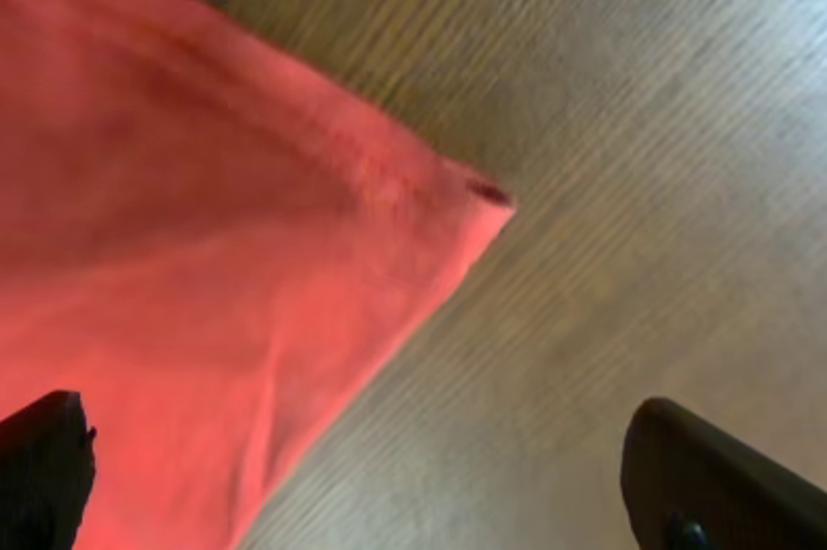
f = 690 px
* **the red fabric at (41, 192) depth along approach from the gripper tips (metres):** 0.06
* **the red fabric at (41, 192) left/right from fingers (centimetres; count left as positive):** 7
